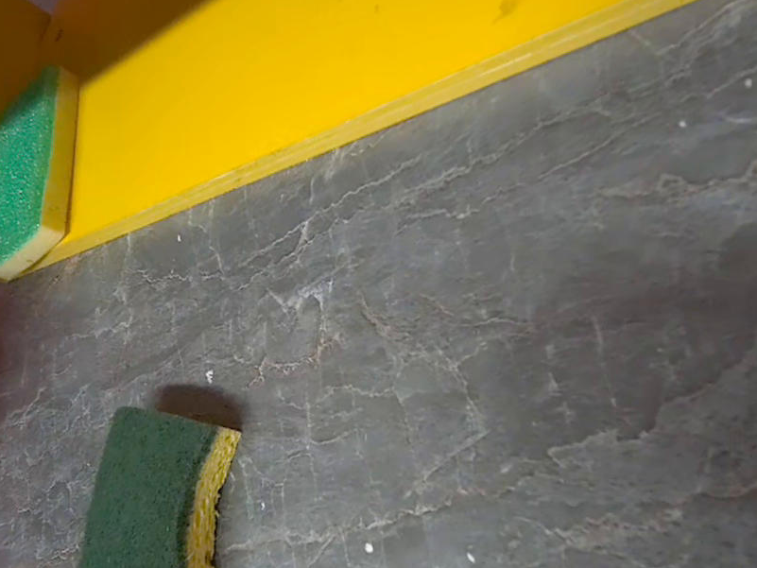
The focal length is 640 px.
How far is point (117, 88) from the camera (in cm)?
38.1
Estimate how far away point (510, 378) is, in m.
0.20
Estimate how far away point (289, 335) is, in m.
0.27
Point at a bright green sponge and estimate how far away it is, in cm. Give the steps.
Location: (36, 132)
Edge pixels: (19, 274), (44, 69)
Size in pixels = √((44 − 19)² + (274 − 69)²) = 207 px
Real size ≈ 12.5 cm
Depth = focal length × real size / size in pixels = 640 × 12.5 / 207 = 38.6 cm
